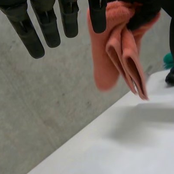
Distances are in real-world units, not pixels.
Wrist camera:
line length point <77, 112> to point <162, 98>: 34.5cm
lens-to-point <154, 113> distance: 50.9cm
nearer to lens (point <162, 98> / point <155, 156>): point <155, 156>
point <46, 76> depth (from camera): 68.1cm
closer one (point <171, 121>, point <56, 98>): point <171, 121>
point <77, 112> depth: 72.6cm
